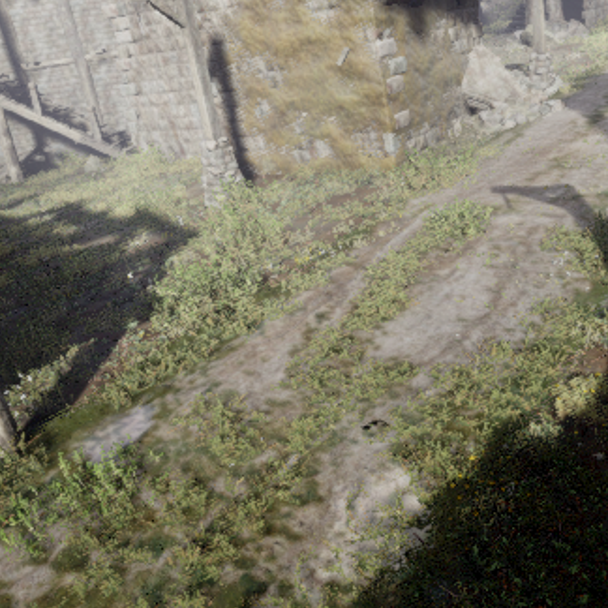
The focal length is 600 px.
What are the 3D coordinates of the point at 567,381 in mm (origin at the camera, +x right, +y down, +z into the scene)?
(2762, 811, 6095)

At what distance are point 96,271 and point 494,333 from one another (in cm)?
898

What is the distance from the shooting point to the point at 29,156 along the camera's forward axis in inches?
1034

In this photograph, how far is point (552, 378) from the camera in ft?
20.4

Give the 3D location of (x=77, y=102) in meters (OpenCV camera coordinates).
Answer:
(-9.29, -8.59, 26.12)

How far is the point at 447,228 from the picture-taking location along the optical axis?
31.7 feet

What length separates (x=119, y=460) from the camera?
6.73m

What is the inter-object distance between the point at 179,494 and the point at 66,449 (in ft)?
5.90

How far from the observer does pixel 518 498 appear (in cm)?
506

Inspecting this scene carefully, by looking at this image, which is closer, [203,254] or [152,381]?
[152,381]

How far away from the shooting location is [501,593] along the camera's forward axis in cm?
435

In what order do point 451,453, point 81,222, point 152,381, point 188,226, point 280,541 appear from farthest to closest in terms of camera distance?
point 81,222 → point 188,226 → point 152,381 → point 451,453 → point 280,541

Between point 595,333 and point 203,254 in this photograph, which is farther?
point 203,254

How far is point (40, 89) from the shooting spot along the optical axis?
2603cm

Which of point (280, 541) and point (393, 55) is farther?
point (393, 55)

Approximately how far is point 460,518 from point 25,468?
4611mm

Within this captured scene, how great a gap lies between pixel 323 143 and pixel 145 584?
1155 centimetres

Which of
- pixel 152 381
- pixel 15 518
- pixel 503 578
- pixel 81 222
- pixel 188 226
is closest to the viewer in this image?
pixel 503 578

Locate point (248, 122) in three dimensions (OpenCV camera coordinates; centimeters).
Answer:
(-144, -493, 1613)

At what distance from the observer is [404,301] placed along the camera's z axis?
314 inches

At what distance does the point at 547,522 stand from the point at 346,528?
1.59 metres

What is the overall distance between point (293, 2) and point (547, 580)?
13014 millimetres

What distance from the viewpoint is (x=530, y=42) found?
24896 mm
